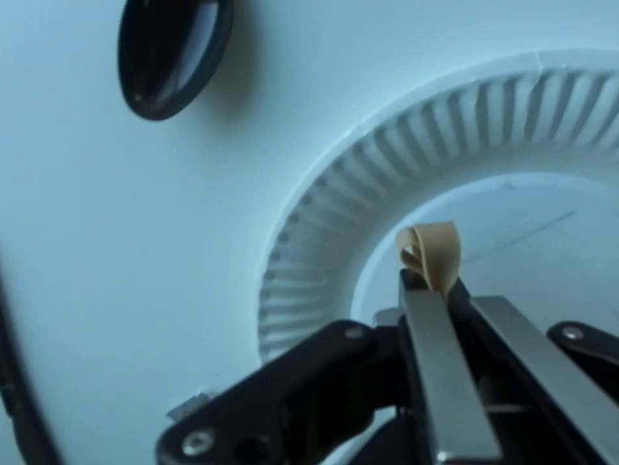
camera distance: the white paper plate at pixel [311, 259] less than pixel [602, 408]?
No.

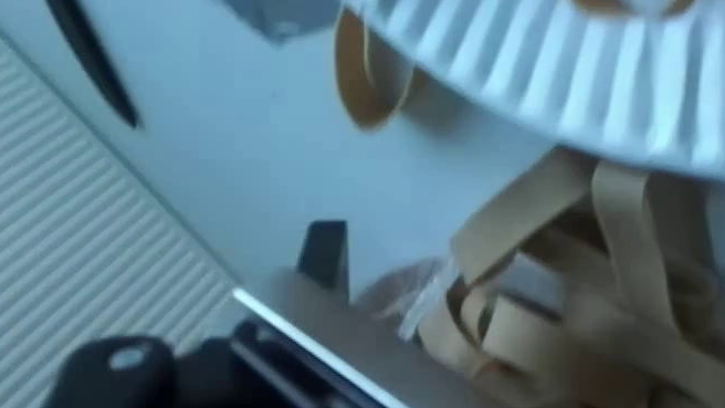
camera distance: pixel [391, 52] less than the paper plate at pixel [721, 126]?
No.

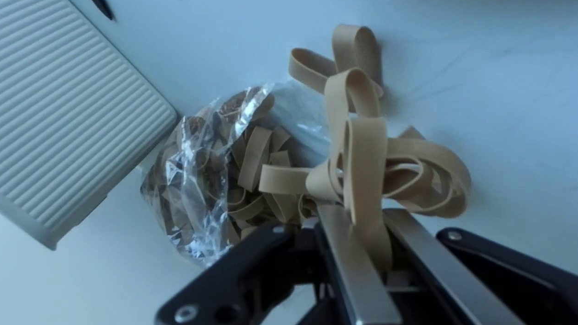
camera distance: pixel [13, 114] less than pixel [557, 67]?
No.

